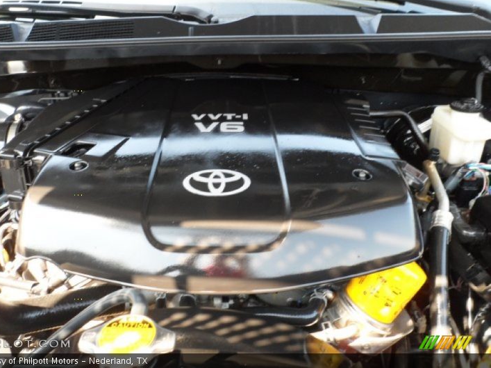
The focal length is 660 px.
I need to know if the coolant hose at (439, 251) is closer than 65 centimeters to the camera.
no
Checking: how far is pixel (464, 160) from my camera right now?
~112.2 centimeters
distance the black cable at (95, 313) and the black engine cover at (220, 189)
~23.8 centimeters
Camera distance of the black cable at (95, 313)?
~89.2 centimeters
Estimate how far from the lens the black engine cover is.
~90.4 centimeters
When you look at this photo, can you tell me which of the two, pixel (285, 108) or pixel (178, 167), is positioned farther away from the camera that took it?
pixel (285, 108)
